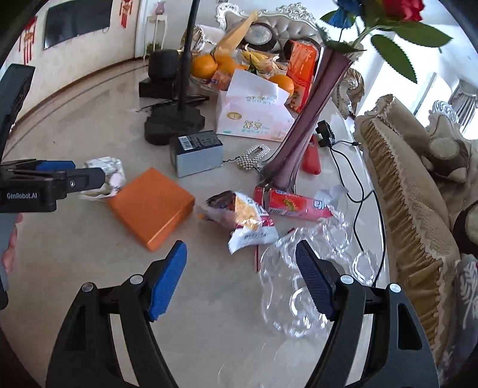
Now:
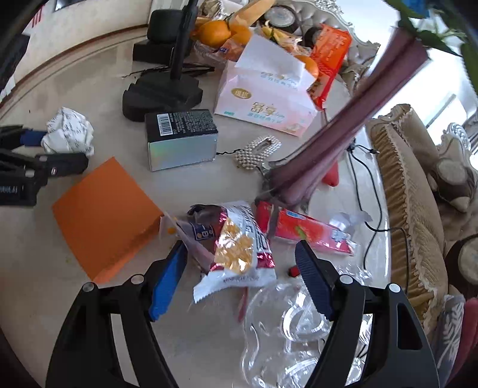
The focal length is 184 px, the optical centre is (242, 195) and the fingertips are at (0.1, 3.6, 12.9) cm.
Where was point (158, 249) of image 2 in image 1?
[194, 223]
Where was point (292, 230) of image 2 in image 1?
[282, 202]
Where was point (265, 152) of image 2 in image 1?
[258, 156]
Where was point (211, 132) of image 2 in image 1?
[218, 145]
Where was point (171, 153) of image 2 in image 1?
[192, 163]
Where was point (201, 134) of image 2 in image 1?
[212, 147]
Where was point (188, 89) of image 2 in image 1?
[193, 117]
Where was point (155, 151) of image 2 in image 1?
[181, 162]
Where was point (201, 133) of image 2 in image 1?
[211, 146]
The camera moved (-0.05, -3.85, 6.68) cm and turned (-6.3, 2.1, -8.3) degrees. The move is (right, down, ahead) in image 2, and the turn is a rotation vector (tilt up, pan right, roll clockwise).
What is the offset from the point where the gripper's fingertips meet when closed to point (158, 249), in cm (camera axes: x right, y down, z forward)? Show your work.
Match in image 1: (194, 223)
Lens distortion: too large to triangulate
Depth ~ 12.7 cm
Right of the camera ~ -6.5 cm
Down from the camera ~ 4.1 cm
From the fingertips = (right, down, depth) - fingertips = (-6.5, 4.1, 12.7) - (0.1, 3.6, 12.9) = (-6.6, 0.5, -0.2) cm
Is that point where the fingertips would close? no
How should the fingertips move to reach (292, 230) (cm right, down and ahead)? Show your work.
Match in image 1: (282, 202)
Lens distortion: small
Without the rotation = (282, 202) rotated by (6.3, -2.1, 8.3) degrees = (275, 187)
Parallax in y = 187 - 230 = -43 px
Pixels from centre = 187 - 195 = -8 px
Depth = (focal length * move down - pixels from centre * move ahead) / parallax = (184 * (-3.85) - (-8) * 6.68) / (-43) = (-708.4 - (-53.44)) / (-43) = -654.96 / (-43) = 15.2 cm
Right of the camera ~ 4.4 cm
Down from the camera ~ 3.0 cm
From the fingertips = (right, down, depth) - fingertips = (4.4, 3.0, 15.2) - (0.1, 3.6, 12.9) = (4.3, -0.6, 2.3) cm
Is that point where the fingertips would close? no
